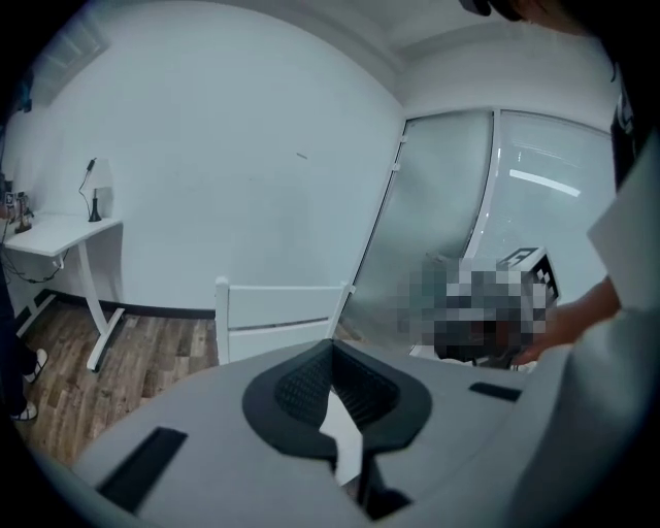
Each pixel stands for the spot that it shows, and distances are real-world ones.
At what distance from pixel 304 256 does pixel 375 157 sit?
120.7cm

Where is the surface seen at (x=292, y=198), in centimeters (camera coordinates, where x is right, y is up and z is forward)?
(-28.6, 50.3, 114.1)

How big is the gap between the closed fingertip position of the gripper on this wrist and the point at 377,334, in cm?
161.1

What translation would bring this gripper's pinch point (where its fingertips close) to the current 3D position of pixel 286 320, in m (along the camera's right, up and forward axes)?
(-0.127, -0.105, 0.298)

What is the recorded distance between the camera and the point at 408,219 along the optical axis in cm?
132.6

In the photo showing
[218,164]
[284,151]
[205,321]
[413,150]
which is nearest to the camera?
[218,164]

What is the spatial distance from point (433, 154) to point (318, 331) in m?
1.704

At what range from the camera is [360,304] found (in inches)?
67.21

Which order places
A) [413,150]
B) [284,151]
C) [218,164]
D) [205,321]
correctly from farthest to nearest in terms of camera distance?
1. [413,150]
2. [205,321]
3. [284,151]
4. [218,164]

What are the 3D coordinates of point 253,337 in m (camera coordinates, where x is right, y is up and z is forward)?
(-0.202, -0.199, 0.368)

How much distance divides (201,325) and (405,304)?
5.859 ft

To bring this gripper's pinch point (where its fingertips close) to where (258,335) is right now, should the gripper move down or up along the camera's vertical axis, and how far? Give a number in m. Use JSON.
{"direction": "down", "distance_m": 0.142}

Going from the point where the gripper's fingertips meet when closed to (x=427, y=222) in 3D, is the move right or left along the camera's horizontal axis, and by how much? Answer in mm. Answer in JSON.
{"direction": "right", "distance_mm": 835}

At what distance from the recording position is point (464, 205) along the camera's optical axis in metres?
0.932

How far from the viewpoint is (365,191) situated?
1.440 metres

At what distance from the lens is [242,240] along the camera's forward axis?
3.533ft

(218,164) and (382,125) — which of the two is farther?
(382,125)

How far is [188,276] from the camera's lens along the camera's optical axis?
0.956 m

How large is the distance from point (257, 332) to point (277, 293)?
12.9 centimetres

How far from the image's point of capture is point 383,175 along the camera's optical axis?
57.73 inches

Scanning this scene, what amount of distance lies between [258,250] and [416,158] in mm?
1694

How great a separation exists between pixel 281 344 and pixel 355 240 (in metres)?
1.344

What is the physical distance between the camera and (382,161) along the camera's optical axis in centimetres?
139.0

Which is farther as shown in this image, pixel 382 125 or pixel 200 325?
pixel 382 125

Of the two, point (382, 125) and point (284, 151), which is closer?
point (284, 151)

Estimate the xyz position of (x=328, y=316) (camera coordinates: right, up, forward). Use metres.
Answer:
(-0.002, -0.174, 0.496)

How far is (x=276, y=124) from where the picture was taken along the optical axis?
85.9cm
